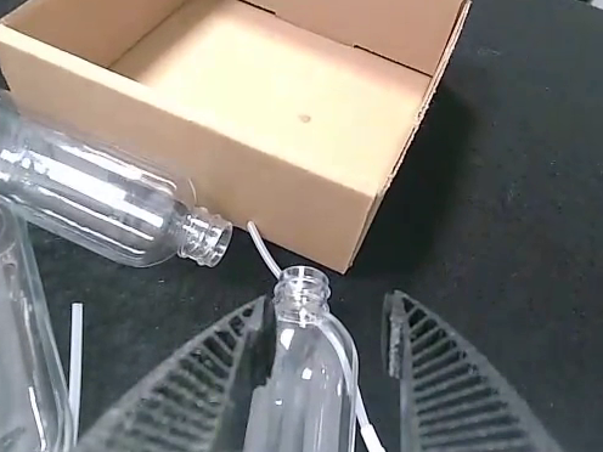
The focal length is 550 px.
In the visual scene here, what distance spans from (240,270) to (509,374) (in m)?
0.108

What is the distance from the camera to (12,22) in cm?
19.4

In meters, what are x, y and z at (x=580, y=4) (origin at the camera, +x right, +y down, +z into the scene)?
(0.179, -0.142, 0.345)

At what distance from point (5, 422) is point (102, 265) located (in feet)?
0.223

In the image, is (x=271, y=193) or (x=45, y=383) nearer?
(x=45, y=383)

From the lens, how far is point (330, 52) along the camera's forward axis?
0.286m

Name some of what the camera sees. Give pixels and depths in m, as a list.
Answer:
- thin white dip tube [263, 247]: 0.210 m
- cardboard box [186, 139]: 0.187 m

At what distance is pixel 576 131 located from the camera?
0.278m

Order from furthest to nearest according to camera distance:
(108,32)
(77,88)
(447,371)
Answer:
(108,32) → (77,88) → (447,371)

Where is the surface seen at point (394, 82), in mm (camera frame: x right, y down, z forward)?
(48, -74, 280)

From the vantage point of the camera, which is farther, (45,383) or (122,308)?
(122,308)

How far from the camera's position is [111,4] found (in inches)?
9.43

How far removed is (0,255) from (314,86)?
16.0cm

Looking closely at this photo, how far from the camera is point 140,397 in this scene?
92 millimetres

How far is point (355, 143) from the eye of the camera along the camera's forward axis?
0.254 metres

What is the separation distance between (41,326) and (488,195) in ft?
0.609

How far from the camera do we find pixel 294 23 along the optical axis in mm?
295

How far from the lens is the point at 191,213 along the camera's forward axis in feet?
0.631
